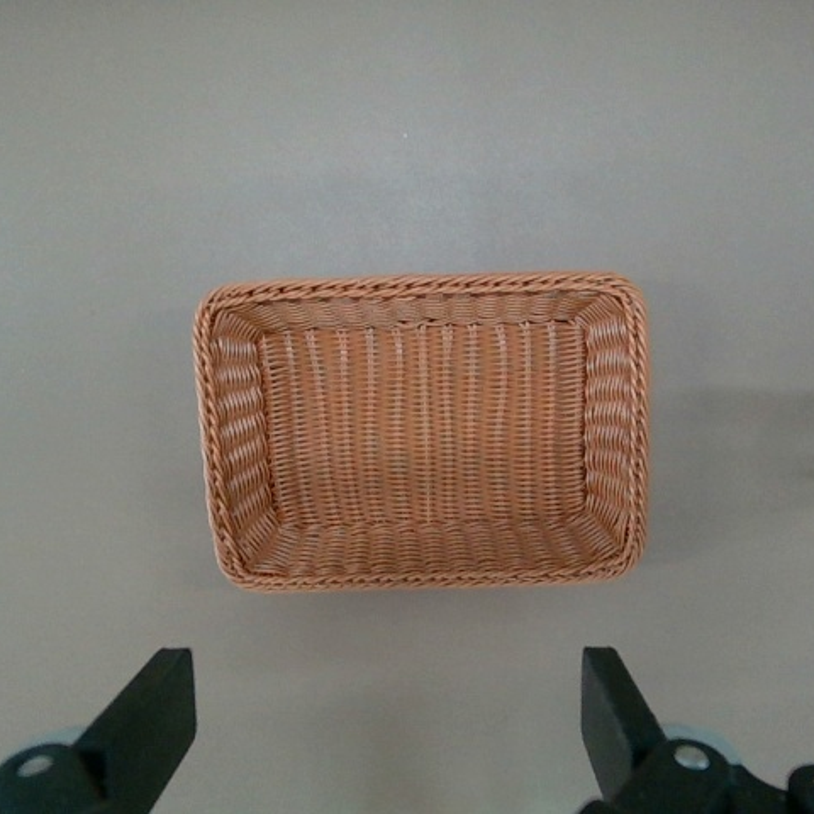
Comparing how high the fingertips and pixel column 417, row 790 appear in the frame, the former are higher.
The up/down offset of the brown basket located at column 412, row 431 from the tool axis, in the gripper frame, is 1.2 centimetres up.
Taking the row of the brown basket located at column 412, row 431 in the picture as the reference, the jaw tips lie below it.
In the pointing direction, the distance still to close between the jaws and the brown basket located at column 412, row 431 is 40.3 centimetres.
